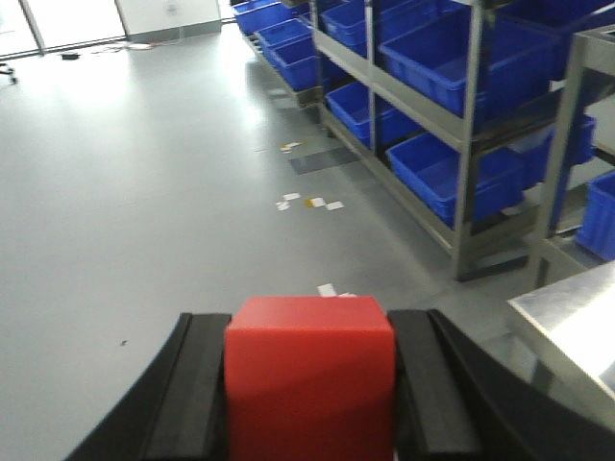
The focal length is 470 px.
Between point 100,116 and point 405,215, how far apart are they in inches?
89.34

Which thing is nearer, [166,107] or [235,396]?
[235,396]

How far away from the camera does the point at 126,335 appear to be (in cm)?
151.3

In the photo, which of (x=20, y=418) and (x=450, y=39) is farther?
(x=450, y=39)

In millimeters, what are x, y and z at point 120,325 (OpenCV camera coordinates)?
(-604, 358, 1538)

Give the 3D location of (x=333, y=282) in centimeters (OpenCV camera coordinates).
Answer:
(8.3, 23.7, 162.8)

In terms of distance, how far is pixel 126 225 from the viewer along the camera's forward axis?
2042 mm

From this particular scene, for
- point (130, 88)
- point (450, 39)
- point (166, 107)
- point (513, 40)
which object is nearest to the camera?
point (513, 40)

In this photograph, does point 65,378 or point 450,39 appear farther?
point 450,39

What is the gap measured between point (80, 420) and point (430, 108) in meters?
1.358

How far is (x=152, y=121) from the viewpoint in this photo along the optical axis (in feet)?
10.037

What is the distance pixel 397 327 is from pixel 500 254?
1561mm

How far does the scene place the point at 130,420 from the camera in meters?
0.076

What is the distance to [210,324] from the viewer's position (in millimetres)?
103

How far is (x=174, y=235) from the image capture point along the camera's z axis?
6.170ft

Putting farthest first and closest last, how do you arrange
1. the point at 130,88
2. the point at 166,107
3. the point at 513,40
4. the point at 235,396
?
1. the point at 130,88
2. the point at 166,107
3. the point at 513,40
4. the point at 235,396

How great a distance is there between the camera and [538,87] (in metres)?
1.427

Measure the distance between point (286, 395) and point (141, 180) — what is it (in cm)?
245.9

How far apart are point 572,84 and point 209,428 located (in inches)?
38.34

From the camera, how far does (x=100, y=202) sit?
2227 mm

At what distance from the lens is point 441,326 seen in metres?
0.100

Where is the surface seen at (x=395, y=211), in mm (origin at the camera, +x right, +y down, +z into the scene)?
(337, -6, 1882)

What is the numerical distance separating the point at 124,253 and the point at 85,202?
56.0 cm
